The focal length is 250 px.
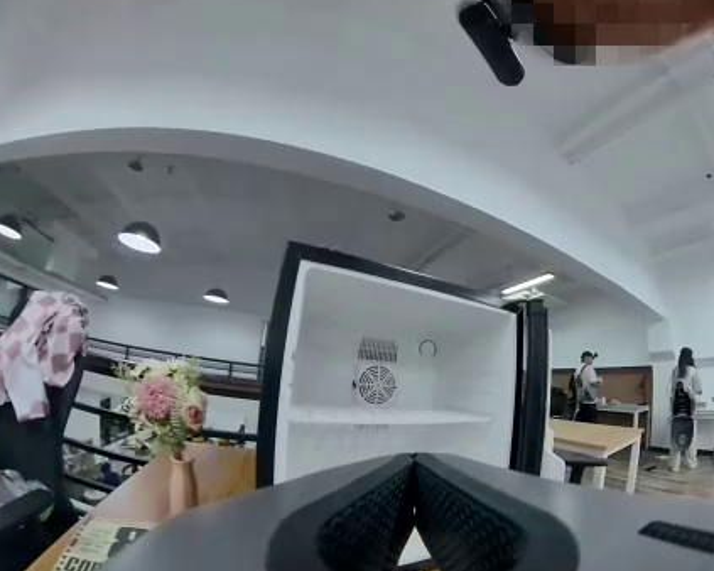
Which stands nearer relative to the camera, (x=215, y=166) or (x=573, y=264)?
(x=573, y=264)

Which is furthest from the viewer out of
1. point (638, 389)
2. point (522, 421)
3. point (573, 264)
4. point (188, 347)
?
point (188, 347)

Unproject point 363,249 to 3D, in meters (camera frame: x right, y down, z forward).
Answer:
(0.094, -0.548, 3.900)

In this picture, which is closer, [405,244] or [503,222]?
[503,222]

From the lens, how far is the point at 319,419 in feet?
1.043

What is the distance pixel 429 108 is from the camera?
1.755 m

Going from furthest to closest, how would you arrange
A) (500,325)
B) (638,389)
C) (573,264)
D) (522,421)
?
(638,389) → (573,264) → (500,325) → (522,421)

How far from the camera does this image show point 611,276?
74.78 inches

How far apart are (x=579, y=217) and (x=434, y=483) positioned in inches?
116.91

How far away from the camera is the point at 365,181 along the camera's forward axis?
5.035ft

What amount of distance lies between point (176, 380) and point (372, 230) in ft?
10.696

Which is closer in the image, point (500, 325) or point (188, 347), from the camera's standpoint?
point (500, 325)

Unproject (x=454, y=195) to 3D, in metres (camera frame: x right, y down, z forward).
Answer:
(0.603, -0.600, 1.546)

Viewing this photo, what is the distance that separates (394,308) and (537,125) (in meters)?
2.870

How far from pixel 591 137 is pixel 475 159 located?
149.9cm

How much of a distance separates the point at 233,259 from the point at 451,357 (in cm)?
455.8

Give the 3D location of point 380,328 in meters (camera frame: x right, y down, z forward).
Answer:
(0.050, 0.093, 0.548)

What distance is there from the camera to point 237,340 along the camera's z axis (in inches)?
209.33

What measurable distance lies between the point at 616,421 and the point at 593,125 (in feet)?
12.935

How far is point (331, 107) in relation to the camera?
4.979ft

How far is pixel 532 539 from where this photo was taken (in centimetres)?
3.2

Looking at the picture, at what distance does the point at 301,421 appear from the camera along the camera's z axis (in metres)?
0.313

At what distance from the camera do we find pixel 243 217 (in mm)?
3402
